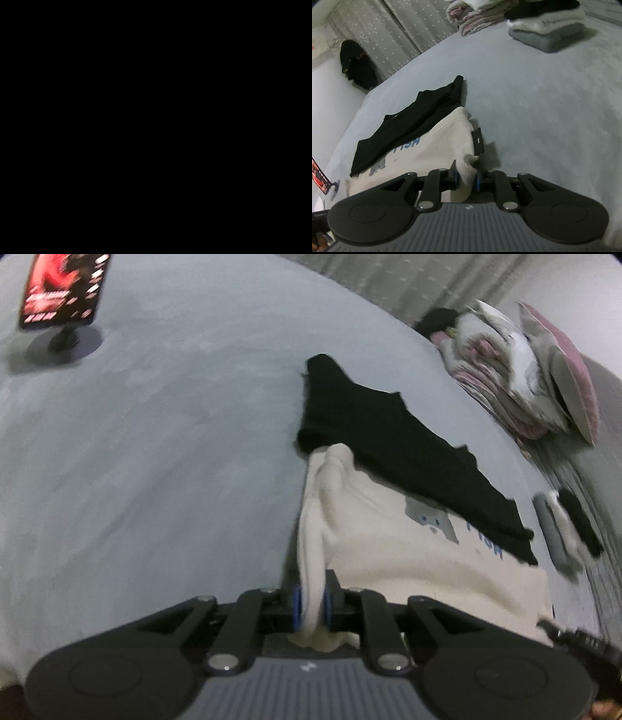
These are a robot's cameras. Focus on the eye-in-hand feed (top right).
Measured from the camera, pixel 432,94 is 36 cm away.
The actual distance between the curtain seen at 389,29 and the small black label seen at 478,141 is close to 273 cm.
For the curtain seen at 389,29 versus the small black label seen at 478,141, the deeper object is the curtain.
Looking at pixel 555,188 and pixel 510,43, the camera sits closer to pixel 555,188.
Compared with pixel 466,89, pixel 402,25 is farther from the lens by 147 cm.
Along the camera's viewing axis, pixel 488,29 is 67 cm out.
